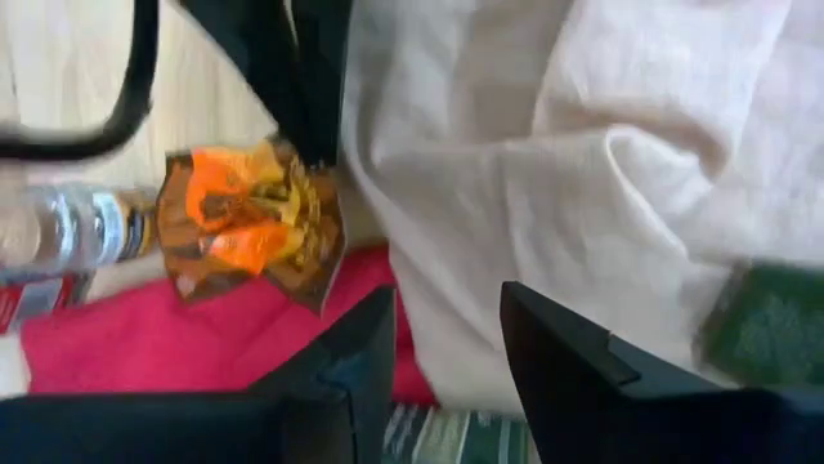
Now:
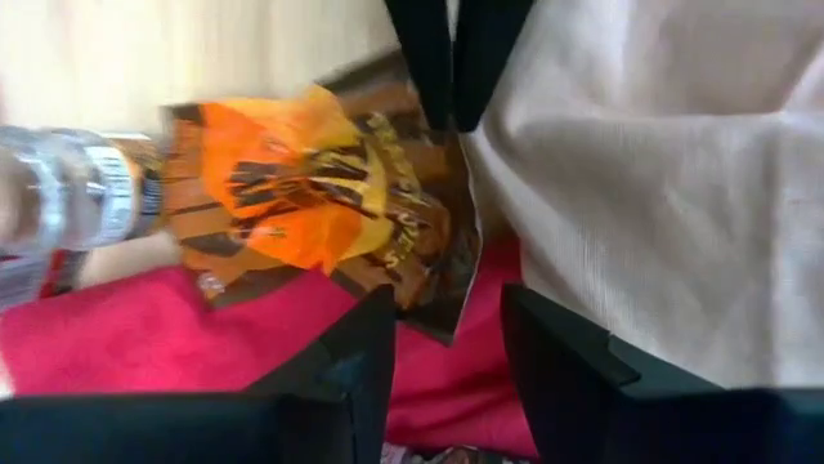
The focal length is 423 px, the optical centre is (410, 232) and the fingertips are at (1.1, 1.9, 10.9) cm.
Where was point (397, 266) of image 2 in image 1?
[303, 264]
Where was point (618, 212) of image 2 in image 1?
[441, 212]
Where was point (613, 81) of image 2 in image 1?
[441, 127]
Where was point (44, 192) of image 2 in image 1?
[62, 225]
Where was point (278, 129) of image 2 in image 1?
[238, 167]
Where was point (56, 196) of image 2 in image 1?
[70, 228]
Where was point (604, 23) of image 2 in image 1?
[429, 93]
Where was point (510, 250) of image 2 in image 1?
[377, 247]
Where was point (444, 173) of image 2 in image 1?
[332, 197]
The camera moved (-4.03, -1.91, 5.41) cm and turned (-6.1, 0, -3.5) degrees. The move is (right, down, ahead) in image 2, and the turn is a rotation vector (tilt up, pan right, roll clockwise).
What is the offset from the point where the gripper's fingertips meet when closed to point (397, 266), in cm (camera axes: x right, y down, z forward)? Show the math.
In image 1: (303, 264)
Lens distortion: small
With the camera's turn undone = (303, 264) rotated by (6.1, 0, 3.5) degrees = (303, 212)
Disparity in x = 303 − 397 = -94 px
Pixels from centre = 303 − 410 = -107 px
Depth = (focal length × move right − pixels from centre × move ahead) / disparity = (423 × (-4.03) − (-107) × 5.41) / (-94) = (-1704.69 − (-578.87)) / (-94) = -1125.82 / (-94) = 12.0 cm
Right of the camera = (x − centre x) × depth / focal length = (397 − 410) × 12.0 / 423 = -0.4 cm
Down from the camera = (y − centre y) × depth / focal length = (266 − 232) × 12.0 / 423 = 1.0 cm
From the fingertips = (right, down, depth) − fingertips = (-0.4, 1.0, 12.0) − (1.1, 1.9, 10.9) = (-1.5, -0.9, 1.1) cm
Between the fingers? maybe
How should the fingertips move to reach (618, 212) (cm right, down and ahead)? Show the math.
In image 1: (441, 212)
Lens distortion: small
With the camera's turn undone = (441, 212) rotated by (6.1, 0, 3.5) degrees = (444, 168)
Disparity in x = 444 − 618 = -174 px
Pixels from centre = 444 − 410 = 34 px
Depth = (focal length × move right − pixels from centre × move ahead) / disparity = (423 × (-4.03) − 34 × 5.41) / (-174) = (-1704.69 − 183.94) / (-174) = -1888.63 / (-174) = 10.9 cm
Right of the camera = (x − centre x) × depth / focal length = (618 − 410) × 10.9 / 423 = 5.4 cm
Down from the camera = (y − centre y) × depth / focal length = (212 − 232) × 10.9 / 423 = -0.5 cm
From the fingertips = (right, down, depth) − fingertips = (5.4, -0.5, 10.9) − (1.1, 1.9, 10.9) = (4.3, -2.4, 0.0) cm
Between the fingers? no
